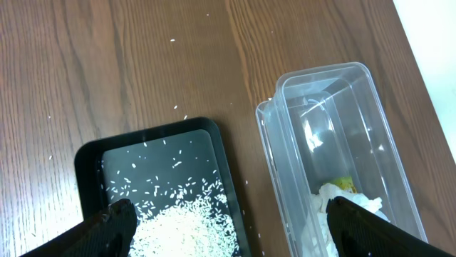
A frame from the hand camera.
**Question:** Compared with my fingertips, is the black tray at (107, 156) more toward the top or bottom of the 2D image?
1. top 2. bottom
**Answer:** 1

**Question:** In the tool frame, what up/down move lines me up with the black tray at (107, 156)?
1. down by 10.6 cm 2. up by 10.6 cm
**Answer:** 1

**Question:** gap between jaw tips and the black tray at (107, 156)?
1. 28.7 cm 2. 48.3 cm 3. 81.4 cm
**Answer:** 1

